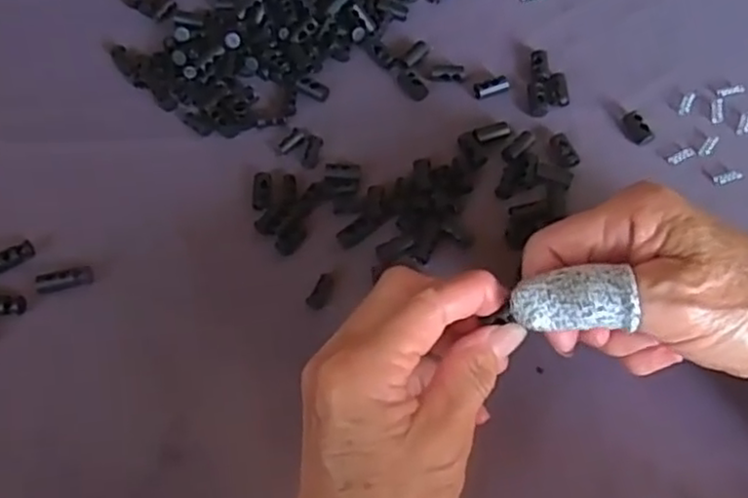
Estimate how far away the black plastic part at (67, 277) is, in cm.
33.3
